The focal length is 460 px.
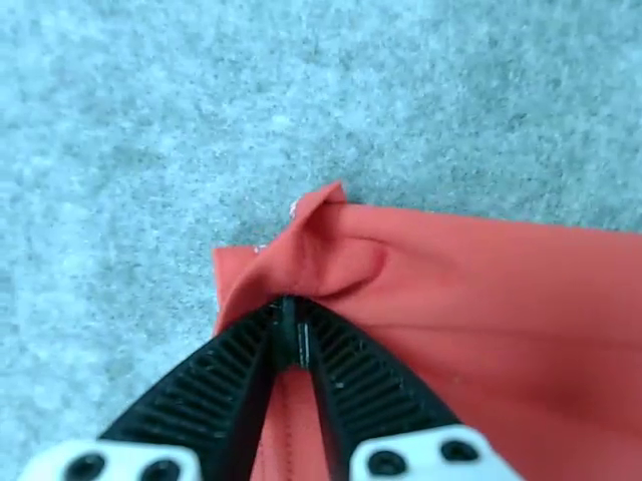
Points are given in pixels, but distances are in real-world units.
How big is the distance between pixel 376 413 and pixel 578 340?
76 millimetres

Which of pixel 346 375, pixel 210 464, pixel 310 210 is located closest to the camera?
pixel 210 464

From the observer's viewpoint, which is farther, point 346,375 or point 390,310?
point 390,310

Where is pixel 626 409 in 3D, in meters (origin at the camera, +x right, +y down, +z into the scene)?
(0.091, 0.050, 0.130)

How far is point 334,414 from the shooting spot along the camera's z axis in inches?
3.44

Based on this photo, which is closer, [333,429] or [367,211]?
[333,429]

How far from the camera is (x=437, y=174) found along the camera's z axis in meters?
0.144

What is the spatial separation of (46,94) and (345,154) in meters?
0.095

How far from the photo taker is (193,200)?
14.2cm

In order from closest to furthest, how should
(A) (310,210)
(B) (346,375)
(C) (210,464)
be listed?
(C) (210,464)
(B) (346,375)
(A) (310,210)

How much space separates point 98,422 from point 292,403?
66mm

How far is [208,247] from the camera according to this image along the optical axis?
14.2 cm

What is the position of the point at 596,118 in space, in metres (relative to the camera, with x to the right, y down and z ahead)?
(0.090, -0.037, 0.144)

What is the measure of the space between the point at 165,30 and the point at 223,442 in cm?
12.0

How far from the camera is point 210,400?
0.091 metres

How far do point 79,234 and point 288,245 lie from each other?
0.225 feet

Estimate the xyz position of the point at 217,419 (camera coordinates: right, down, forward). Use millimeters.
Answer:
(-17, 35, 86)

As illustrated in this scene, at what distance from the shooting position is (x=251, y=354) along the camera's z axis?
0.108 metres

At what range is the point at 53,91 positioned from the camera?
0.466 ft

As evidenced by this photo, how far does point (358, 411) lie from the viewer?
0.087 meters

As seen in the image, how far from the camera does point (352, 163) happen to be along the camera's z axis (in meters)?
0.144

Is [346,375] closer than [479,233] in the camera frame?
Yes

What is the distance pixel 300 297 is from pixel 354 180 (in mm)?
41
